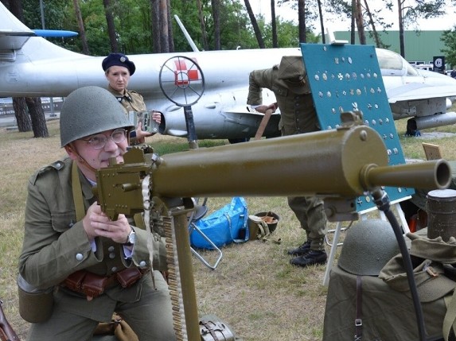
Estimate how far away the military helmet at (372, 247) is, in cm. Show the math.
Edge pixels: (341, 250), (399, 250)
True size ~ 25.9 cm
Apparent size = 399 - 341 = 58 px
Focal length ~ 550 px
Depth = focal length * true size / apparent size = 550 * 25.9 / 58 = 245.6 cm
